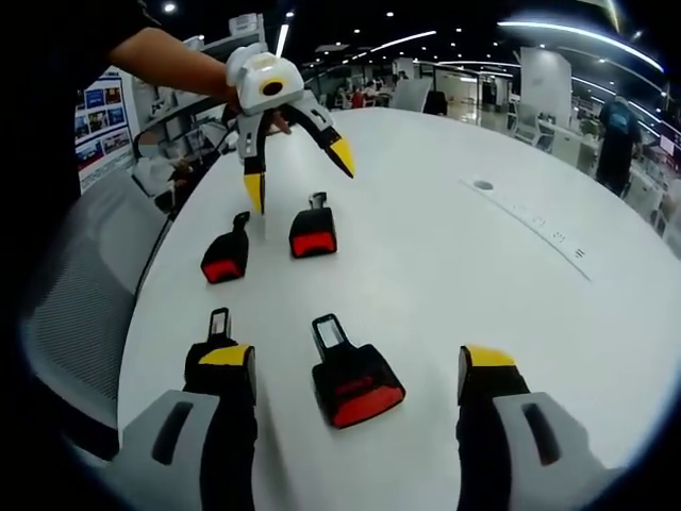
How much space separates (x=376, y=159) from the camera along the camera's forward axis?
49.9cm

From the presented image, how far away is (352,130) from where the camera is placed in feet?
2.633

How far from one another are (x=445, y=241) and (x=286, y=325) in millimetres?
199

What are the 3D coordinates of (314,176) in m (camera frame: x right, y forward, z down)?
(-0.069, 0.457, -0.160)

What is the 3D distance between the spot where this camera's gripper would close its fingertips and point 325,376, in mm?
25

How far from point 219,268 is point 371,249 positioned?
0.175 metres

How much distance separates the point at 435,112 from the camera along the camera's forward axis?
12.051ft

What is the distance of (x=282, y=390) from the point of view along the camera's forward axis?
142 millimetres

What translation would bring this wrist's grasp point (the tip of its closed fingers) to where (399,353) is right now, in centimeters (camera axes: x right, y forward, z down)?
(3.7, 3.3, 1.7)

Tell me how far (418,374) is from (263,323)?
14.2cm

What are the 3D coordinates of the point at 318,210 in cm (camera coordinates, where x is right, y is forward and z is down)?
(-3.5, 27.8, -5.2)

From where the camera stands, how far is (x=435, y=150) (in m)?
0.534

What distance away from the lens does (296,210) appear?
0.348m

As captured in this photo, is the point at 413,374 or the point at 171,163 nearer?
the point at 413,374

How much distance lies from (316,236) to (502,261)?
0.706 feet

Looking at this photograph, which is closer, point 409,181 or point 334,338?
point 334,338

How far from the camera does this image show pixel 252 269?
0.825 ft

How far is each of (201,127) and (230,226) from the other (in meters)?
1.037

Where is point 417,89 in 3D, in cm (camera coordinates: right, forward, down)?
(48.3, 119.6, -110.6)

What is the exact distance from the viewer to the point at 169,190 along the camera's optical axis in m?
1.498

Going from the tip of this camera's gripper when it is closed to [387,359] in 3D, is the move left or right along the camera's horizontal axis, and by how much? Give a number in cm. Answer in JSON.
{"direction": "right", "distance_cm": 2.7}

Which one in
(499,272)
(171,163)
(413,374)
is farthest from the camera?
(171,163)

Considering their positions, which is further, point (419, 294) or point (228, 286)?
point (228, 286)

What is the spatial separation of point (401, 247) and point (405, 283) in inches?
2.16

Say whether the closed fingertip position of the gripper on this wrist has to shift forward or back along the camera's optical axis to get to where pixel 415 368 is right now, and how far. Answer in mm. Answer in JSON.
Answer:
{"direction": "forward", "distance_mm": 21}

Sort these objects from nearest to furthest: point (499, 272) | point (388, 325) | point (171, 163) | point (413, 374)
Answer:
point (413, 374)
point (388, 325)
point (499, 272)
point (171, 163)

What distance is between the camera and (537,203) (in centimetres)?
30.2
